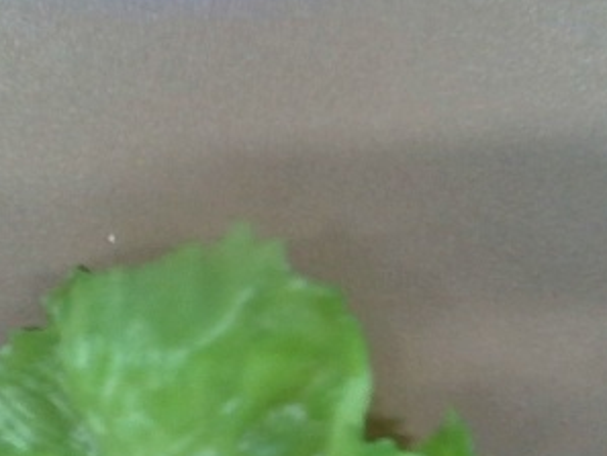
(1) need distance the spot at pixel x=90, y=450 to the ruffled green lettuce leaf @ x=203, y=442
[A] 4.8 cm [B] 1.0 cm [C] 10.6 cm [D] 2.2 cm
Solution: D
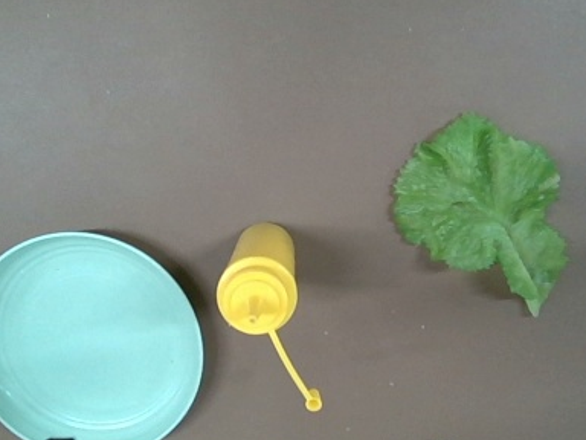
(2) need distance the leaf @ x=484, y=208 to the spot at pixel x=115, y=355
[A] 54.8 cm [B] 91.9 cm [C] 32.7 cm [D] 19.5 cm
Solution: C
